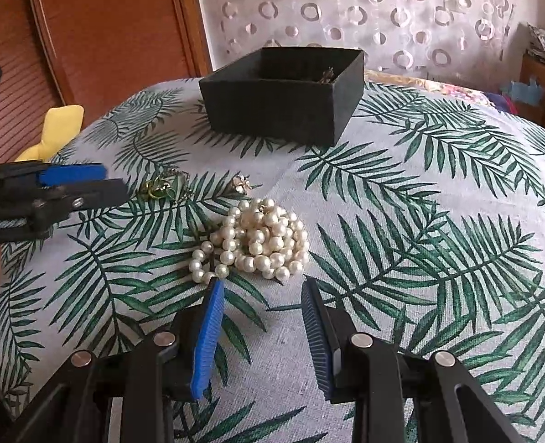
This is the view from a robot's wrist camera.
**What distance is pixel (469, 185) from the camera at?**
approx. 17.6 centimetres

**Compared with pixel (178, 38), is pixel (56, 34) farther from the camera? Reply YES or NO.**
NO

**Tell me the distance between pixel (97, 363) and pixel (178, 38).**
approx. 143.5 centimetres

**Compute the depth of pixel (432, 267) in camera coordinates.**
approx. 13.7 centimetres

